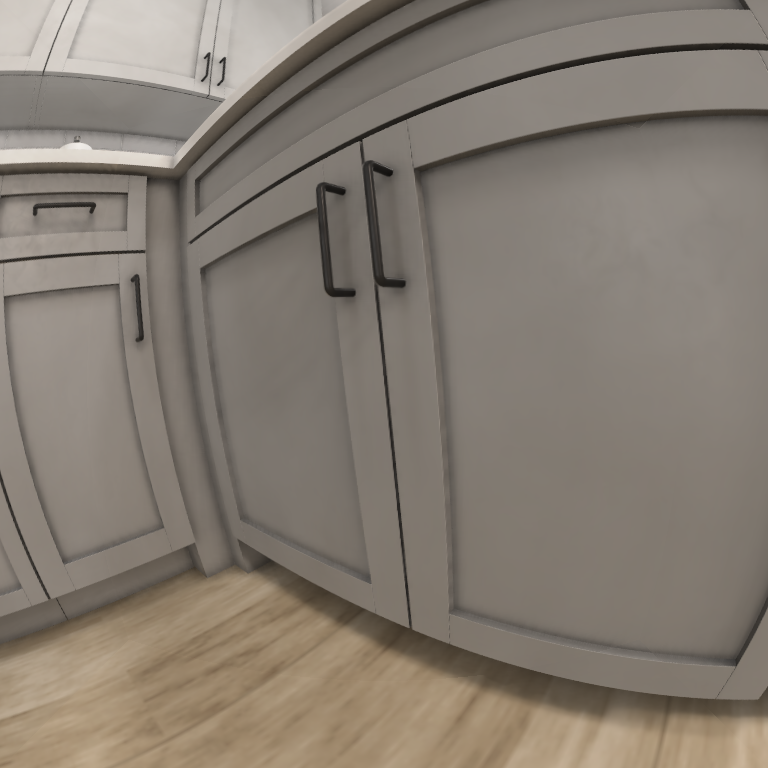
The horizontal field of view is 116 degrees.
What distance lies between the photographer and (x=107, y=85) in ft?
2.163

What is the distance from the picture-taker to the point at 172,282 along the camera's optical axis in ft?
2.199

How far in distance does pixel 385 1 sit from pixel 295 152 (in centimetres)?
22.7

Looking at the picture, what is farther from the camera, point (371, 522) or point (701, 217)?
point (371, 522)

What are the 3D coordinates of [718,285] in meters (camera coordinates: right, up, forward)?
(0.241, 0.071, 0.190)

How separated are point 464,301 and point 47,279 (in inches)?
26.45

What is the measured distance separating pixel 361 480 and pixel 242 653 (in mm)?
412

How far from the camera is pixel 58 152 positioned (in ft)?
1.318

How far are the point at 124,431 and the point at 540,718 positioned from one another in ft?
2.682

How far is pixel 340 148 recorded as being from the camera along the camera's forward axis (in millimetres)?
375

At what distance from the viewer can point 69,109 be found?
67.5cm

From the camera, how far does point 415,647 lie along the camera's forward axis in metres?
0.508

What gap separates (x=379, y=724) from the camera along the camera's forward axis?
14.17 inches

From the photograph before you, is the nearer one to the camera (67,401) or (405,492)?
(405,492)

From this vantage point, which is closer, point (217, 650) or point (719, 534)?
point (719, 534)

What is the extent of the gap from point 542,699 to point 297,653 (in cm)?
39.0

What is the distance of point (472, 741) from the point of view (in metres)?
0.314

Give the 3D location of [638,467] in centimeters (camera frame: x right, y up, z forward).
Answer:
(20.4, -6.7, 25.1)

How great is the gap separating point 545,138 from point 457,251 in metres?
0.130

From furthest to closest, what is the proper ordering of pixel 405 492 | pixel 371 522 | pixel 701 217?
1. pixel 371 522
2. pixel 405 492
3. pixel 701 217

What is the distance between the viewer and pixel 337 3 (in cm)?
138.2

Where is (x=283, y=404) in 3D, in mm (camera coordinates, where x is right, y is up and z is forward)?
(-142, -29, 520)

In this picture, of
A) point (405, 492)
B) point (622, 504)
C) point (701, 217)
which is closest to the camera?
point (701, 217)
